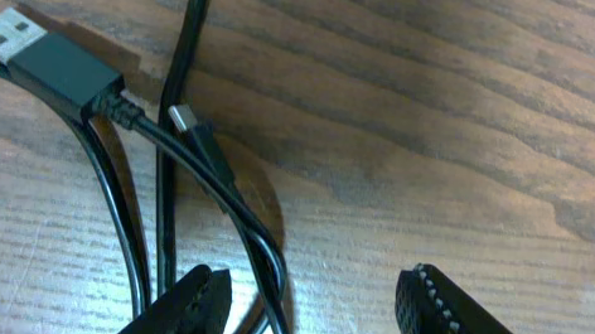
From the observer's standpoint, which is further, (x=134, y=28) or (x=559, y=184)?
(x=559, y=184)

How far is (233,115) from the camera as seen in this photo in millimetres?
117

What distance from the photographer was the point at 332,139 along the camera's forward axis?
0.12m

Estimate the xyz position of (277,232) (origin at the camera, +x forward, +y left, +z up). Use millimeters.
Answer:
(125, 6, -19)

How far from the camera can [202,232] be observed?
12.2cm

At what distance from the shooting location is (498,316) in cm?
14.0

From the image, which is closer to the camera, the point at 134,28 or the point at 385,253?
the point at 134,28

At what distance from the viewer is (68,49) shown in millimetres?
100

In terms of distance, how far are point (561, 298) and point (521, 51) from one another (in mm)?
88

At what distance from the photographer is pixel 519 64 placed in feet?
0.41

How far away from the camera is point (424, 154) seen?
127 millimetres

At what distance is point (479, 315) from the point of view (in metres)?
0.07

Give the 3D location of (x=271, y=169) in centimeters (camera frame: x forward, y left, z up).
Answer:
(12.1, 0.7, -0.1)

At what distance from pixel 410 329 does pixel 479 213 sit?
74mm

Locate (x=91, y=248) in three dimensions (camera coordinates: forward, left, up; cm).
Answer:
(11.8, 5.8, -2.3)

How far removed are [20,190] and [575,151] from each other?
0.559 ft

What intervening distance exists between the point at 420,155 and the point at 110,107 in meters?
0.09

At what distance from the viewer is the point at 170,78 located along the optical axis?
112 mm

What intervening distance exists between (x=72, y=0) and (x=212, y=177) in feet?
0.19

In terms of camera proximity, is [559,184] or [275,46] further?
[559,184]

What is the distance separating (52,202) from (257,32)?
7.3 cm
